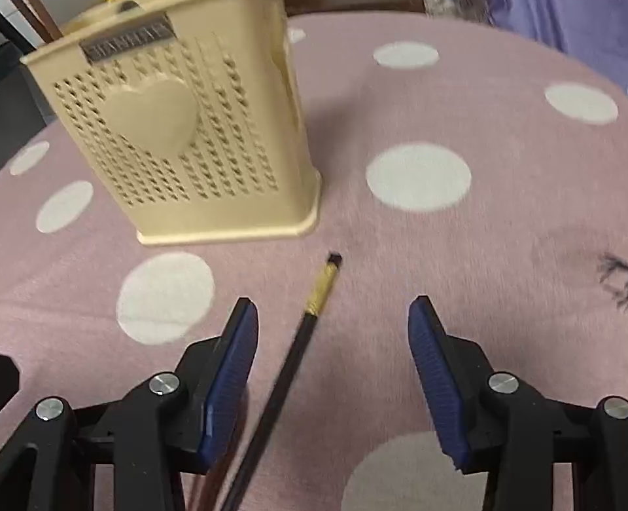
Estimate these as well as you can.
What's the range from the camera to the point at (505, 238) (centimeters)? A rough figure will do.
21 centimeters
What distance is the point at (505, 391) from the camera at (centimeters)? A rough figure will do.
7 centimeters
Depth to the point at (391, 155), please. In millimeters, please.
279 millimeters
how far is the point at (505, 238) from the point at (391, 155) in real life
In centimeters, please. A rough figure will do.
11 centimeters
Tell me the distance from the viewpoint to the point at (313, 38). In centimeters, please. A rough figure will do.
46 centimeters
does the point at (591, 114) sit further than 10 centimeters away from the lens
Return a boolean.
true
